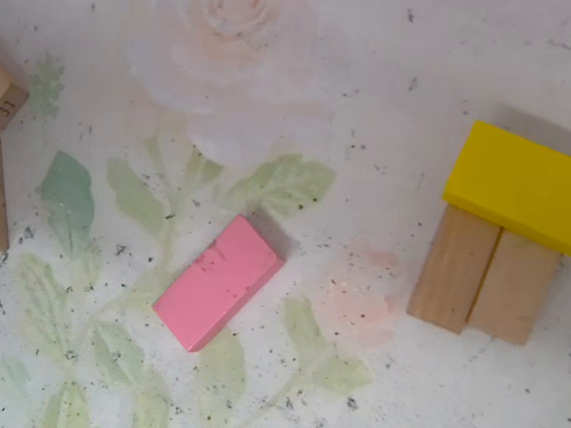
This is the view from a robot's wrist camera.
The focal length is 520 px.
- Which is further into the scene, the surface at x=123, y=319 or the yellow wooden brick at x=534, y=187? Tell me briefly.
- The surface at x=123, y=319 lies farther out.
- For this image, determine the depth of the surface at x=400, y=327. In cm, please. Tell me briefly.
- It's roughly 23.4cm from the lens.
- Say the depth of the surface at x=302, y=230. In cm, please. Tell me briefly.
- 25.3cm from the camera.
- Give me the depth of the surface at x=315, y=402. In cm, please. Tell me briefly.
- That's 23.4cm.
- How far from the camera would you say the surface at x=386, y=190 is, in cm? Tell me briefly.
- It's 24.8cm away.
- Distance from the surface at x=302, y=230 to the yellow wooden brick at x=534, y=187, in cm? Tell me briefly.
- My estimate is 10.2cm.
